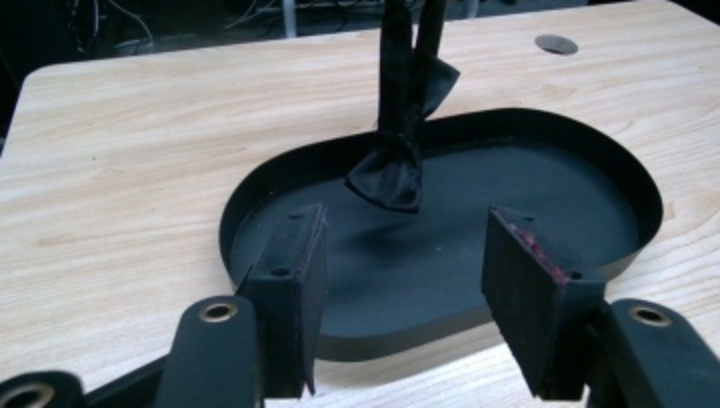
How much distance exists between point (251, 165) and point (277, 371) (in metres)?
0.276

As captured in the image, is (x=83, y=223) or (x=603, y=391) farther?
(x=83, y=223)

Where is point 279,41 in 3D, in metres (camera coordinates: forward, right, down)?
(0.475, -0.088, -0.176)

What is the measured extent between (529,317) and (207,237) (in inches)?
9.67

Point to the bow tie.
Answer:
(391, 173)

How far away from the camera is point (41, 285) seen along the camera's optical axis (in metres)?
0.256

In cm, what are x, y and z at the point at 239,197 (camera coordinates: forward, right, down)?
(28.0, -7.8, -0.4)

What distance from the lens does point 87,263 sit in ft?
0.882

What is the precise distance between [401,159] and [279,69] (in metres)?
0.231

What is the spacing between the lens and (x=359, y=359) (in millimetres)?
230

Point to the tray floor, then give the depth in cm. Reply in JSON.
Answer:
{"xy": [541, 191], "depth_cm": 32.8}

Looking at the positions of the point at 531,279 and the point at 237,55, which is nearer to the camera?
the point at 531,279

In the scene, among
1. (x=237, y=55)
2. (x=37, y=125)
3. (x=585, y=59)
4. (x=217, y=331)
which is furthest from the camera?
(x=585, y=59)

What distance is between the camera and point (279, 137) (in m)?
0.363

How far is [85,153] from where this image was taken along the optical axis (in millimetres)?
339

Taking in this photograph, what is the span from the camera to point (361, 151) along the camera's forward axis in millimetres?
323

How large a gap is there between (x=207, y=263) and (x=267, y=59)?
0.254m

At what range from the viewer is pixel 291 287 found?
7.3 cm

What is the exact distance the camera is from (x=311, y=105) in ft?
1.301
